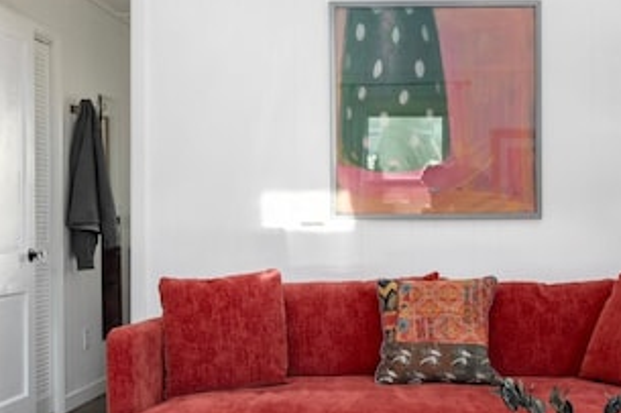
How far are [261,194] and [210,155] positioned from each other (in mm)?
292

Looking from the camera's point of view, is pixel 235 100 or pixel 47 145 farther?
pixel 47 145

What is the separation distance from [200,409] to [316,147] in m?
1.48

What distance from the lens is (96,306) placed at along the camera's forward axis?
632 cm

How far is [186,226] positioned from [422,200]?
1.09 metres

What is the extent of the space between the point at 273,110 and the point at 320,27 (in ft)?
1.43

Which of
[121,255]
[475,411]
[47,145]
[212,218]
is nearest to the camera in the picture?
[475,411]

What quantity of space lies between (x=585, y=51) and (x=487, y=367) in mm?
1569

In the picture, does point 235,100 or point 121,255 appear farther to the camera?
point 121,255

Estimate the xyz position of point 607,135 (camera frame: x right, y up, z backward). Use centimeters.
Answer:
(135, 33, -420)

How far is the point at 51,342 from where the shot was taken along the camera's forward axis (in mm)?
5662

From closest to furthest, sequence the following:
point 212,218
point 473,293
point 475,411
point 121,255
point 475,411, point 473,293, point 212,218, point 121,255

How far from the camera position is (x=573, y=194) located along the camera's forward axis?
4215mm

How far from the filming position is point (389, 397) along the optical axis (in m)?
3.35

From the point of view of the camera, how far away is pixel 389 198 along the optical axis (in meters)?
4.30

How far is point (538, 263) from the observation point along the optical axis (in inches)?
166

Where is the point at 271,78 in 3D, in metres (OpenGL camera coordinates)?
(-0.17, 0.58, -4.40)

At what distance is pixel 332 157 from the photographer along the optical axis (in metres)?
4.35

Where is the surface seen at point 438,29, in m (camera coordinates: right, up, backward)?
(0.58, 0.81, -4.30)

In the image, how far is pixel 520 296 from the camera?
12.8 ft

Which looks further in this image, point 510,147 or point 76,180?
point 76,180

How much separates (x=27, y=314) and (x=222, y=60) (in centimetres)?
185

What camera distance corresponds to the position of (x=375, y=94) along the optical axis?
4.33m
